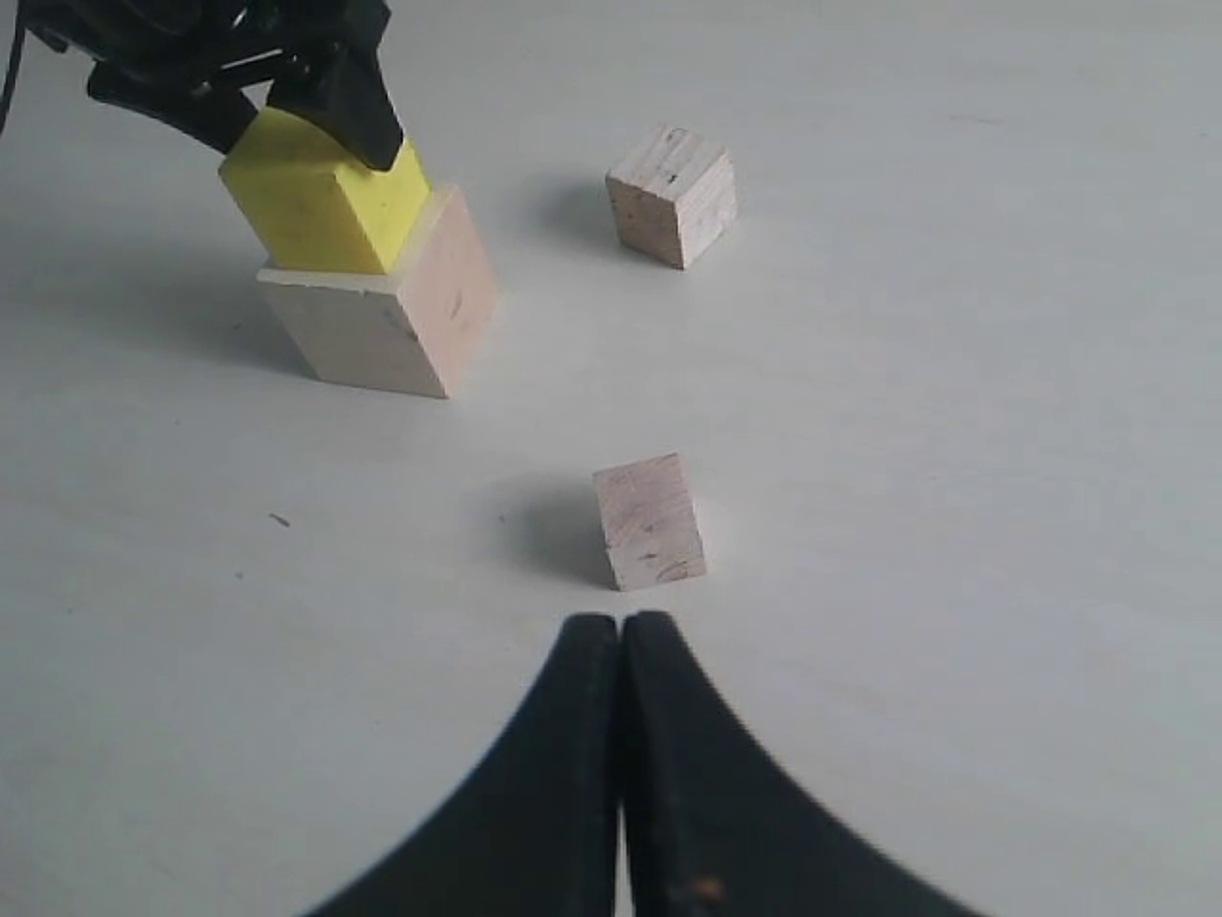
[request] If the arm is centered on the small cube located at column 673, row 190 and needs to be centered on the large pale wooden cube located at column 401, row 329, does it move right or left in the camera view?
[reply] left
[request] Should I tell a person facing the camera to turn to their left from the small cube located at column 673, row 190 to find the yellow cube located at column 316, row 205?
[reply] no
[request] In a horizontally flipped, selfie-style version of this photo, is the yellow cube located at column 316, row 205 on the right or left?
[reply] right
